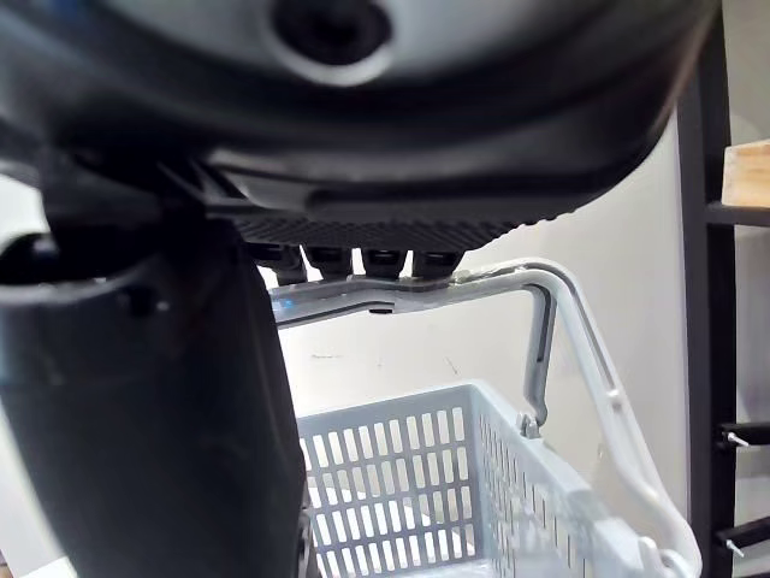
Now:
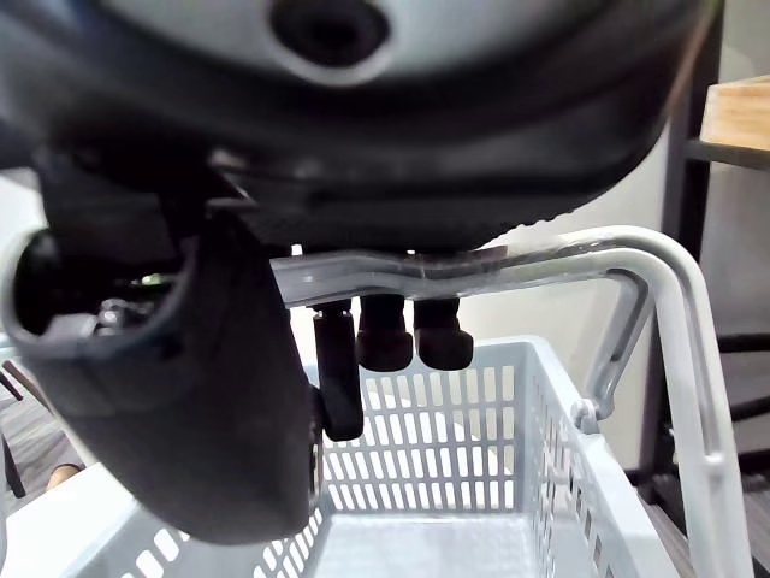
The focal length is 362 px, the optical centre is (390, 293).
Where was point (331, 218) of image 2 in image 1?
on the gripper
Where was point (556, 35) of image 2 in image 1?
on the gripper
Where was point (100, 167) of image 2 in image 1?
on the gripper
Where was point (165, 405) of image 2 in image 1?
on the gripper
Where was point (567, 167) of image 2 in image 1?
on the gripper
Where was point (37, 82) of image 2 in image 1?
on the gripper
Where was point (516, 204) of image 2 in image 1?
on the gripper
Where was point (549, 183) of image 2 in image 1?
on the gripper
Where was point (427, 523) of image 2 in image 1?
out of view
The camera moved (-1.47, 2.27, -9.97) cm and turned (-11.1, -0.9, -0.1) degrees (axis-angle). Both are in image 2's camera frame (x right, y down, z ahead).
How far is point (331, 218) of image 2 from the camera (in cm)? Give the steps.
Match in image 1: it moves with the camera, so can't triangulate
Estimated depth ~ 6.3 cm
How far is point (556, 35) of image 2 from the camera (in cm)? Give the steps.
Match in image 1: it moves with the camera, so can't triangulate
Estimated depth ~ 4.2 cm
